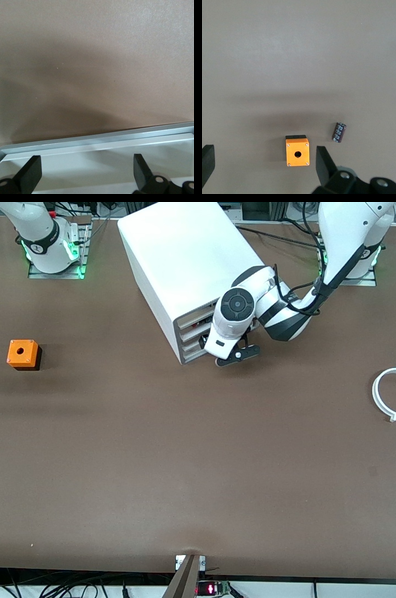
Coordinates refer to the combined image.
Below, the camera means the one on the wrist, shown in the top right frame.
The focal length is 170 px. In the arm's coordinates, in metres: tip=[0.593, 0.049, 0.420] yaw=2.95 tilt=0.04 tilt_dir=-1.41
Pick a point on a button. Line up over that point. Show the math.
Button: pixel (297, 151)
Going straight down, the gripper lands at: (275, 94)
Gap right in the picture ≈ 0.071 m
Gap up in the picture ≈ -0.185 m
Picture right, in the arm's axes = (cos(yaw), sin(yaw)) = (cos(2.95), sin(2.95)) = (-0.982, 0.190)
Picture up, in the arm's axes = (-sin(yaw), cos(yaw)) = (-0.190, -0.982)
Move = gap right * picture right + gap up * picture up = 0.071 * (-0.982, 0.190) + (-0.185) * (-0.190, -0.982) = (-0.035, 0.195) m
New position = tip + move = (0.593, 0.049) + (-0.035, 0.195) = (0.558, 0.244) m
Distance to move = sqrt((-0.035)^2 + 0.195^2) = 0.198 m
Lined up already (within 0.02 m)? 0.198 >= 0.02, so no
